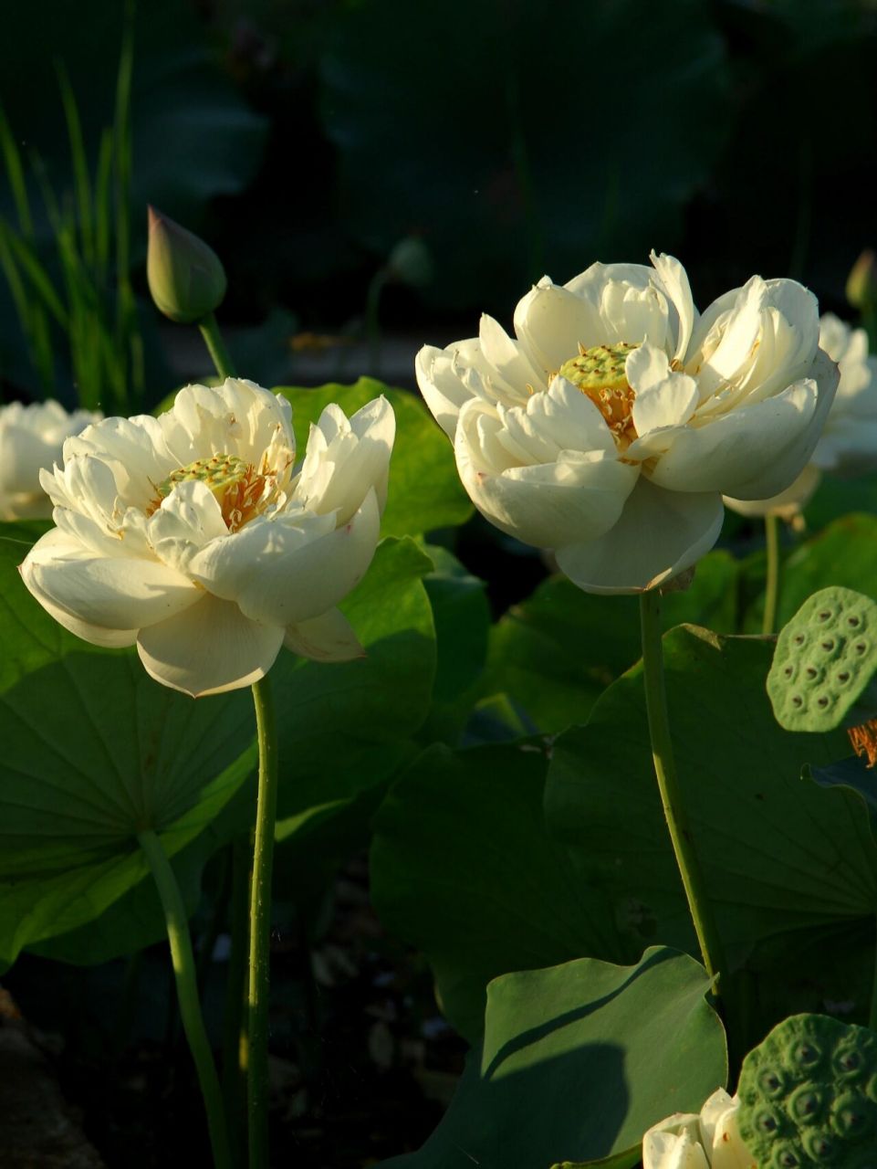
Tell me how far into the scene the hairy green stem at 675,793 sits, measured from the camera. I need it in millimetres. 1042
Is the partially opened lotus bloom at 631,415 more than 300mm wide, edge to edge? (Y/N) N
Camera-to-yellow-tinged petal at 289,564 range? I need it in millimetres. 947
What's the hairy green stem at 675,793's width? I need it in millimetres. 8
